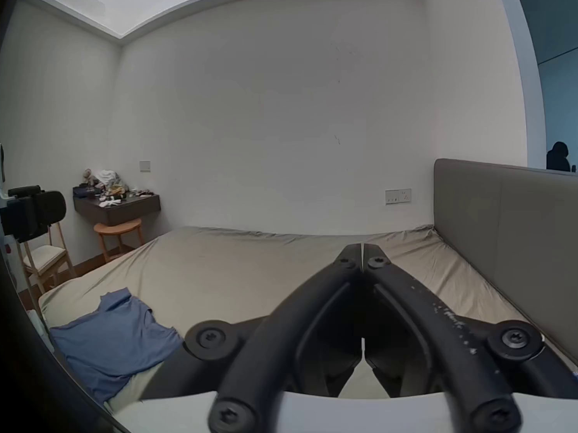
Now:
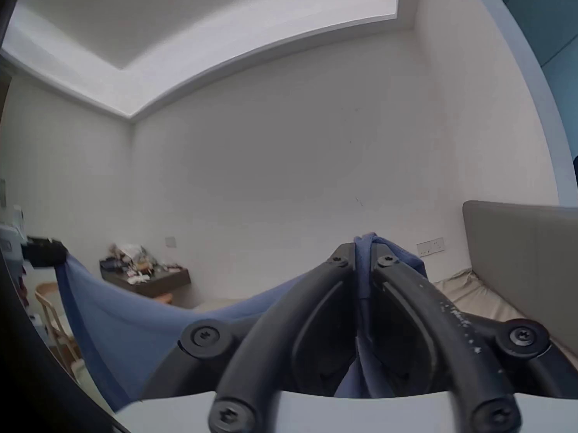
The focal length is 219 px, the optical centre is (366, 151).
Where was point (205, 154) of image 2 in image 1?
[192, 78]
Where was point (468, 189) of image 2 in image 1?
[441, 148]
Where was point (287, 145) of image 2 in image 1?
[276, 76]
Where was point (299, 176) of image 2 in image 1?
[282, 108]
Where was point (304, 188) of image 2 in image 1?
[286, 119]
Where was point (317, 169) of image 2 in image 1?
[301, 103]
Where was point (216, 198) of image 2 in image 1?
[197, 123]
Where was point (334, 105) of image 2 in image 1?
[329, 45]
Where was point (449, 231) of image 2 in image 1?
[418, 185]
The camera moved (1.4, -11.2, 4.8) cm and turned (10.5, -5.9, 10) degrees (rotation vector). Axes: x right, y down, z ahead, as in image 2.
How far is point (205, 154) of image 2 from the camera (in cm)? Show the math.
Match in image 1: (192, 78)
Lens distortion: too large to triangulate
Depth ≈ 149.2 cm
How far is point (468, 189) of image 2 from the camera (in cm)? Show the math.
Match in image 1: (441, 148)
Lens distortion: too large to triangulate
Depth ≈ 127.6 cm
